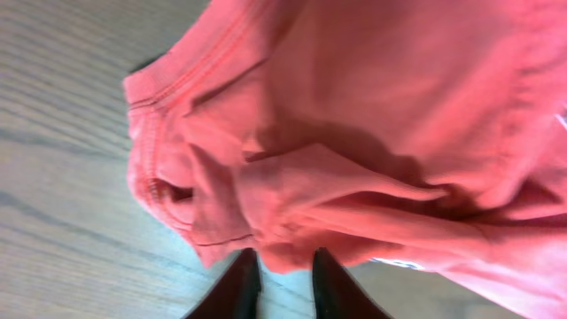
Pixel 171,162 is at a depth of one hundred seventy millimetres.
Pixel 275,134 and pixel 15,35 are one hundred forty-one millimetres apart.
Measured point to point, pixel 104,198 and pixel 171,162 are fifty-seven millimetres apart.
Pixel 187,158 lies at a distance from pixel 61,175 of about eighty-four millimetres.
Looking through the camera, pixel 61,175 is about one hundred seventy-eight millimetres away.
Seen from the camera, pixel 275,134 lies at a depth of one hundred fifty-eight millimetres.
